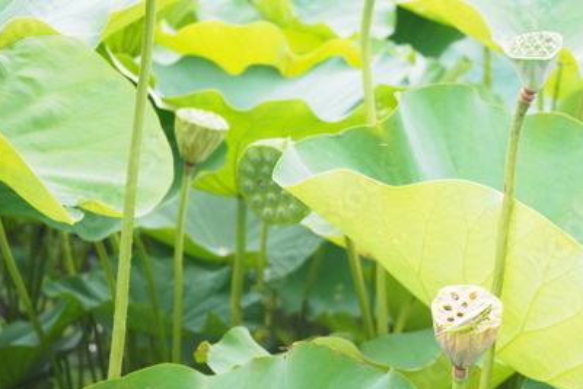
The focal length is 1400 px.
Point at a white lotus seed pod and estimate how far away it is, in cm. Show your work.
Pixel: (465, 322)
Edges: (464, 369), (467, 284)
Span in the image = √((467 - 464)² + (369 - 284)²) = 85 px
Actual span ≈ 8.1 cm
Distance = focal length × actual span / span in the image = 1400 × 8.1 / 85 = 133.4 cm
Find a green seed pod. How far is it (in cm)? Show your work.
Pixel: (265, 185)
Edges: (251, 144), (283, 225)
Span in the image = √((283 - 251)² + (225 - 144)²) = 87 px
Actual span ≈ 11.4 cm
Distance = focal length × actual span / span in the image = 1400 × 11.4 / 87 = 183.4 cm
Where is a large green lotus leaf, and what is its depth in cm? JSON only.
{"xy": [532, 281], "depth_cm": 152.8}
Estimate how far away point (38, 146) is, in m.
1.801
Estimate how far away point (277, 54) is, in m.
2.443
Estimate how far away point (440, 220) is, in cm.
155.3
